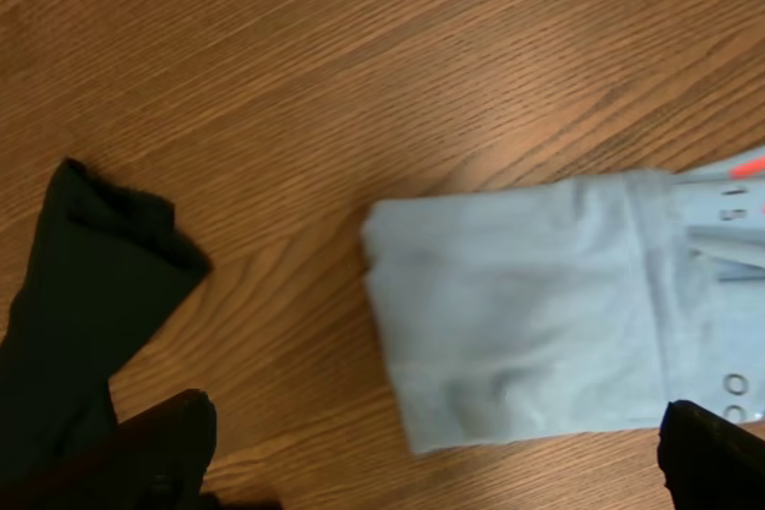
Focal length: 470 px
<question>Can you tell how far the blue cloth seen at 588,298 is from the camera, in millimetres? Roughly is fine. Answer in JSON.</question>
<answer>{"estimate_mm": 295}</answer>
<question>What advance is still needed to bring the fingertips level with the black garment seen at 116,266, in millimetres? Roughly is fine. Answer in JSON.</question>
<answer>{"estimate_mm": 174}</answer>
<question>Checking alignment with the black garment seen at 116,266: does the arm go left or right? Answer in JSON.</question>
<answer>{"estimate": "left"}</answer>
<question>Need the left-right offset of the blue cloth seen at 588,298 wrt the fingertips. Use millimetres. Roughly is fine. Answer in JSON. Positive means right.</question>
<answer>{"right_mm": 94}</answer>
